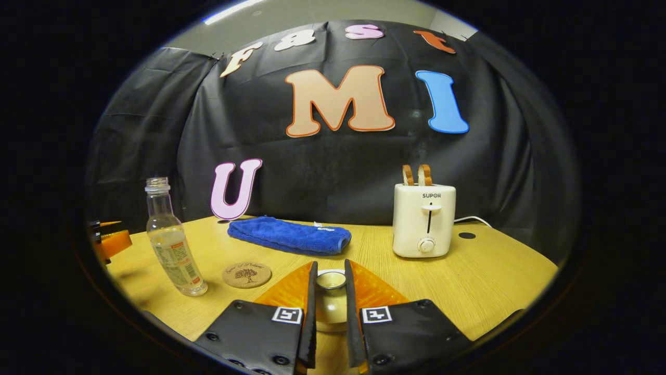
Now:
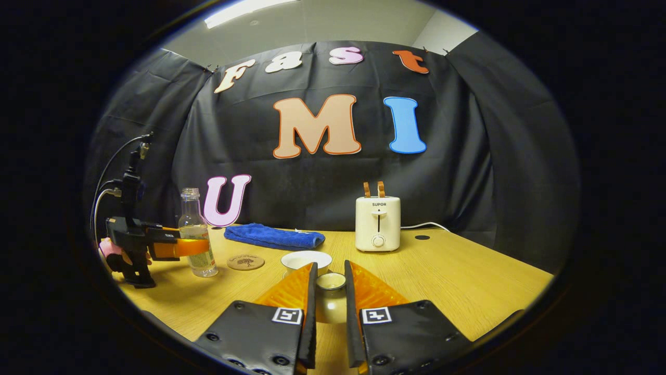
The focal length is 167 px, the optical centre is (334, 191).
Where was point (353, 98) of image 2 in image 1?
[379, 69]
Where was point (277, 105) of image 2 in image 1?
[289, 78]
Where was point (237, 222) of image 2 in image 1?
[247, 213]
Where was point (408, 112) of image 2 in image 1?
[445, 88]
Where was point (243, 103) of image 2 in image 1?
[252, 81]
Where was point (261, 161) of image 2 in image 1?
[274, 142]
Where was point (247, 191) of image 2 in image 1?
[257, 178]
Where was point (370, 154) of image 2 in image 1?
[406, 133]
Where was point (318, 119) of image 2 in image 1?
[340, 91]
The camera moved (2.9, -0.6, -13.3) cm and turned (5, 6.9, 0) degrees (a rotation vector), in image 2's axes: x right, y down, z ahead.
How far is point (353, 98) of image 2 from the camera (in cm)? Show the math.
In image 1: (379, 69)
Lens distortion: too large to triangulate
Depth ≈ 66.5 cm
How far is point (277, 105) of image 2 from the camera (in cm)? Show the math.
In image 1: (289, 78)
Lens distortion: too large to triangulate
Depth ≈ 69.7 cm
